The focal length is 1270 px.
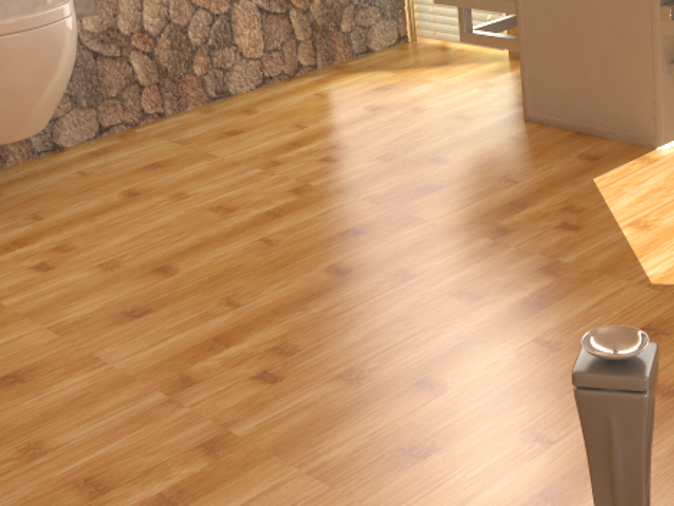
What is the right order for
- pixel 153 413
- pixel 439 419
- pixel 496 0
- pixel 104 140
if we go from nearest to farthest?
pixel 439 419
pixel 153 413
pixel 496 0
pixel 104 140

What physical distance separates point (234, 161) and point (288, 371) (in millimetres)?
1247

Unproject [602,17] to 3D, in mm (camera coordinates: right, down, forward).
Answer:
(676, -597, 3171)

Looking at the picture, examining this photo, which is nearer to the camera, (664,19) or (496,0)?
(664,19)

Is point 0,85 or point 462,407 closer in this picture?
point 462,407

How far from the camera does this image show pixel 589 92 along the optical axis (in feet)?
10.8

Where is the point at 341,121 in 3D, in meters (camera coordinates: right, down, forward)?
(0.01, -0.38, 3.71)

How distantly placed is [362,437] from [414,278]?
24.0 inches

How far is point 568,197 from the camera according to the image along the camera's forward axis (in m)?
2.95

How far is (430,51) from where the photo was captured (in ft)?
14.3

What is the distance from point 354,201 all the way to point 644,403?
187 cm

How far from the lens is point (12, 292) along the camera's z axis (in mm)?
2821

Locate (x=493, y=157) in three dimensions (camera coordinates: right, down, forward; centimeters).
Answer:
(40, -25, 327)

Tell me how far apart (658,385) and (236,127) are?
1.95 metres

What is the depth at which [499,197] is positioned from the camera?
3.00 m

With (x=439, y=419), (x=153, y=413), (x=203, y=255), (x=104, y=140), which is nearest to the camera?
(x=439, y=419)

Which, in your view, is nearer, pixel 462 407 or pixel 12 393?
pixel 462 407

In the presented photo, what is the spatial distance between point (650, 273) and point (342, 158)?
1.11 m

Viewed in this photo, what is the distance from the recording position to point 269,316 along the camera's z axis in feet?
8.37

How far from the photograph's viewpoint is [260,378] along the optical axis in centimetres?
232

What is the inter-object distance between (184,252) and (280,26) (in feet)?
4.62

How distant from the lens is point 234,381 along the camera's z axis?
2.32 m

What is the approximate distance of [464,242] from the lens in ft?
9.11
